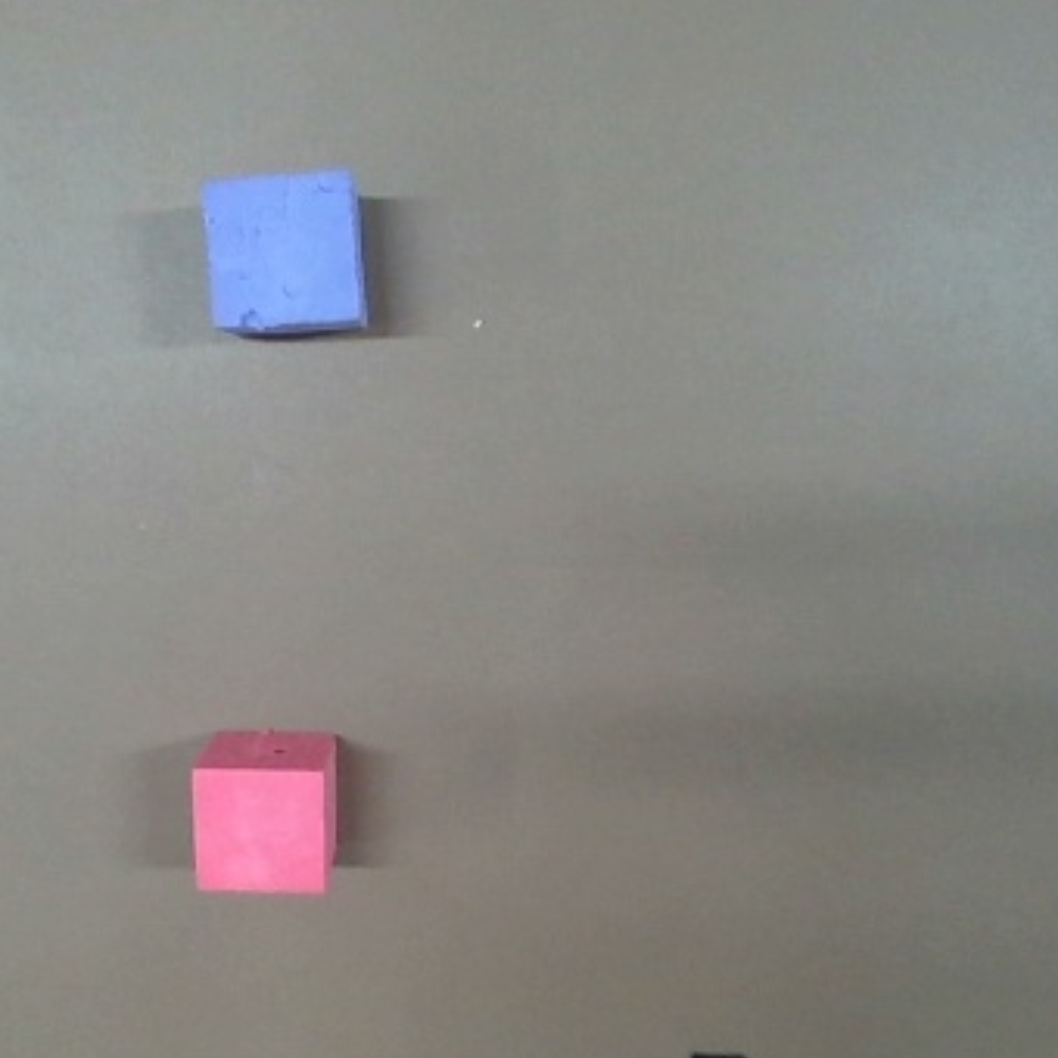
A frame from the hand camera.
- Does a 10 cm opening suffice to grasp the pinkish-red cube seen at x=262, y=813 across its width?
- Yes
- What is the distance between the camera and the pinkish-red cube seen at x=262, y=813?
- Roughly 54.4 cm
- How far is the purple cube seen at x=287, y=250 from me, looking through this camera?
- Roughly 49.0 cm
